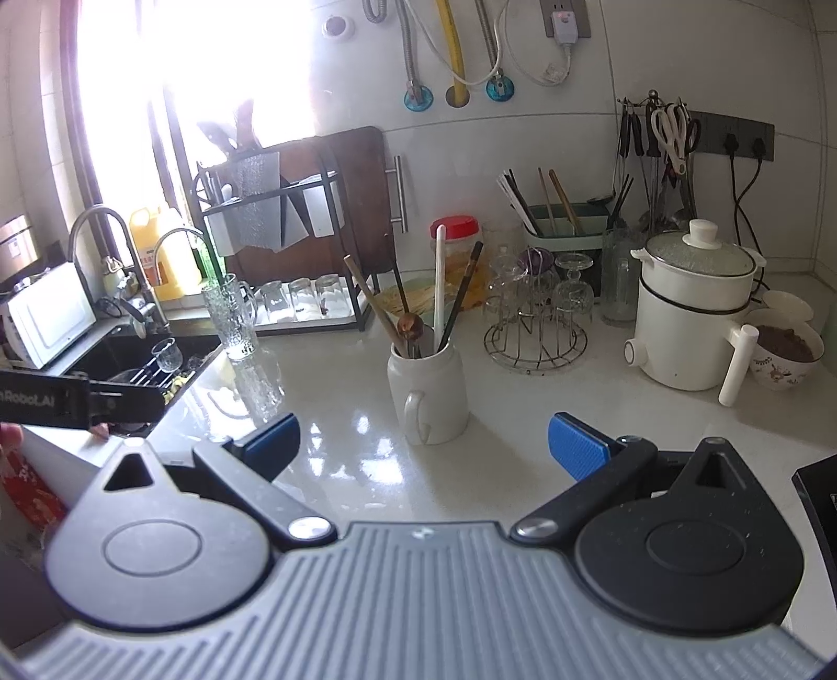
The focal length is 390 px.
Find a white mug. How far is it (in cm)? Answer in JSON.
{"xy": [428, 388], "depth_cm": 42.2}
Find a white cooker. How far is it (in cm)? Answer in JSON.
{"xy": [690, 341], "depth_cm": 41.6}
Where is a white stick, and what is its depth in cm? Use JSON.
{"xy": [440, 232], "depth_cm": 44.4}
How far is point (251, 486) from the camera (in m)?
0.066
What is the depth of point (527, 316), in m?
0.658
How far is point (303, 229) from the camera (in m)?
0.692
